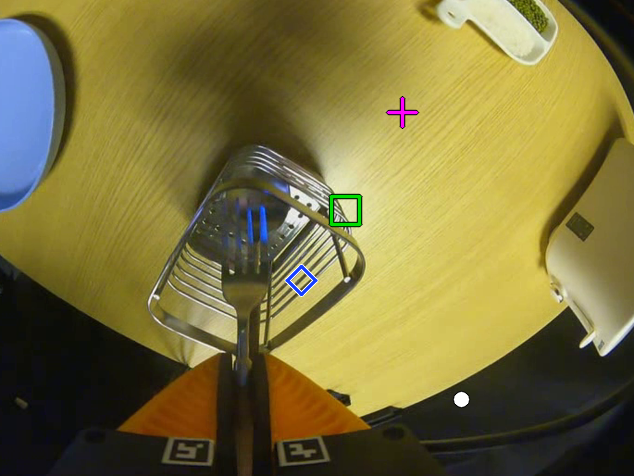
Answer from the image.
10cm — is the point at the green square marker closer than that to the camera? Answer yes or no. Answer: No
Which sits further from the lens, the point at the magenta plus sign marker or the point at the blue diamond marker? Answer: The point at the blue diamond marker
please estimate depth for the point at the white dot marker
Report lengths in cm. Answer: Around 45.1cm
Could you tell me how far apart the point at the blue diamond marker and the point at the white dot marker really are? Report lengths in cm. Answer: Around 47.1cm
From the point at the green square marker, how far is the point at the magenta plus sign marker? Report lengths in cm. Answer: Around 9.6cm
